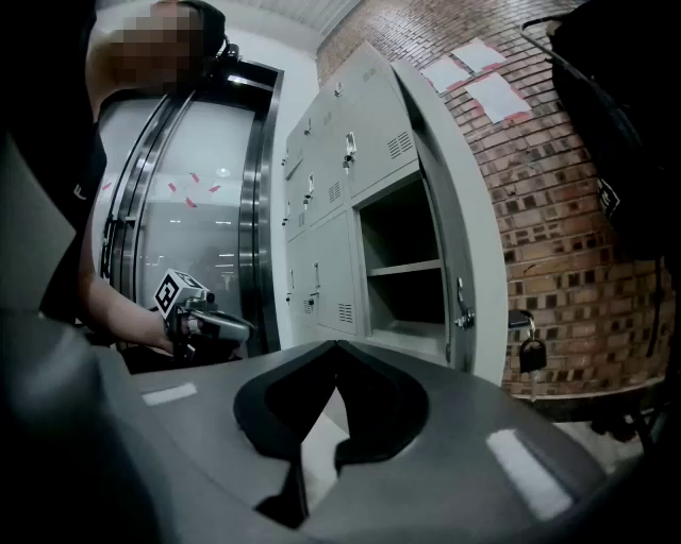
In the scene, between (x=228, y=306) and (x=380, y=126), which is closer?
(x=380, y=126)

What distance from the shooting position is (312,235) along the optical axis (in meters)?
0.716

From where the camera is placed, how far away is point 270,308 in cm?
87.5

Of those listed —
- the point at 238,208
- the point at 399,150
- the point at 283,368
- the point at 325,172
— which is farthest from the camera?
the point at 238,208

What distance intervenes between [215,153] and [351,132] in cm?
125.9

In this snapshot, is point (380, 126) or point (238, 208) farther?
point (238, 208)

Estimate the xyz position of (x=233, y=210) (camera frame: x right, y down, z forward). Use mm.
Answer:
(-780, -420, 1013)

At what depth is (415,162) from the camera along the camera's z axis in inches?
12.82

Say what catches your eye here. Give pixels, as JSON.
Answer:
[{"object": "brick wall", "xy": [575, 181]}, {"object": "padlock", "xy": [532, 353]}]

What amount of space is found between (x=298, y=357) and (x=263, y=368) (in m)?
0.022

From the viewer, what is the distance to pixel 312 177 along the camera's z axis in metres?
0.721

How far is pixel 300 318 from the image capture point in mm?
823

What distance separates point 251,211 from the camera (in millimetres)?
1070

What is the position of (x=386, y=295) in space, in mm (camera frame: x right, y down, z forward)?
(160, 96, 541)

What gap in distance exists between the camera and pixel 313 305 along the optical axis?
71.2cm

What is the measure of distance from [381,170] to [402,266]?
27.7cm

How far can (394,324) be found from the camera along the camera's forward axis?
543 millimetres

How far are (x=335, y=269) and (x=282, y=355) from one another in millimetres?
499
